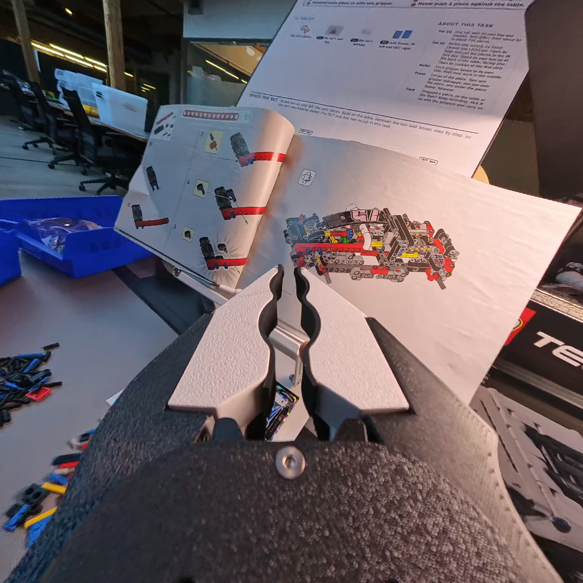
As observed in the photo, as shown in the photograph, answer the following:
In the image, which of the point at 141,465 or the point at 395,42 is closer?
the point at 141,465

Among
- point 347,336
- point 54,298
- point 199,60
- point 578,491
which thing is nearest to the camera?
point 347,336

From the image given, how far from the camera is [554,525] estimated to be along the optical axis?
0.736ft

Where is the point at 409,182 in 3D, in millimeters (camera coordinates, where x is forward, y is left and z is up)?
(217, -105, 97)

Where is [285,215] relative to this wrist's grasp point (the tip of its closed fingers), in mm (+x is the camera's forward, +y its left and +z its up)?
(104, 7, 65)

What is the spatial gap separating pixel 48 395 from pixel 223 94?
615.4 cm

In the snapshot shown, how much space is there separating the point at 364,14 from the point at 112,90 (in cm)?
452.6

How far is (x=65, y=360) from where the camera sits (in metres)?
0.34

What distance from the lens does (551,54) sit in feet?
0.51

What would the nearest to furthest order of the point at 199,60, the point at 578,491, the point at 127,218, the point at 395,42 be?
the point at 578,491, the point at 395,42, the point at 127,218, the point at 199,60

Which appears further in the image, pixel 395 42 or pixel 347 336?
pixel 395 42

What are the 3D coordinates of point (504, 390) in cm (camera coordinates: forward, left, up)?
(23.7, -20.6, -9.6)

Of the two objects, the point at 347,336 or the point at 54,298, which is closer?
the point at 347,336

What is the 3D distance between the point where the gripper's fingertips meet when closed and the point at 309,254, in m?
0.09

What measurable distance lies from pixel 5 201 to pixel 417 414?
0.79 metres

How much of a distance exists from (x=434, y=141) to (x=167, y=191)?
0.31 m

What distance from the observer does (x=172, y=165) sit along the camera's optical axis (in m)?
0.32

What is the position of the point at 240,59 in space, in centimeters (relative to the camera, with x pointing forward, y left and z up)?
(495.3, 103.0, 470.1)

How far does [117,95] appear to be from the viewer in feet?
10.81

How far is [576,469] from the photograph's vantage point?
0.680 ft

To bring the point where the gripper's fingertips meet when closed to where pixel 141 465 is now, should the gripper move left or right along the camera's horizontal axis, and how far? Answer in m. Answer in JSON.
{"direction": "left", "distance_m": 0.032}

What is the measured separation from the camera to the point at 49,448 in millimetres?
256

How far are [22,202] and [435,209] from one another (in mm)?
779

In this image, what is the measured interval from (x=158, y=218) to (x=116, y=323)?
0.22 m

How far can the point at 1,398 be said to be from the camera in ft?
0.92

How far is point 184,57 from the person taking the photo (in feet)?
15.94

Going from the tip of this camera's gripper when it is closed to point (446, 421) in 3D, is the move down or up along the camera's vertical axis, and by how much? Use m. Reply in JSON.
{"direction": "down", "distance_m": 0.047}
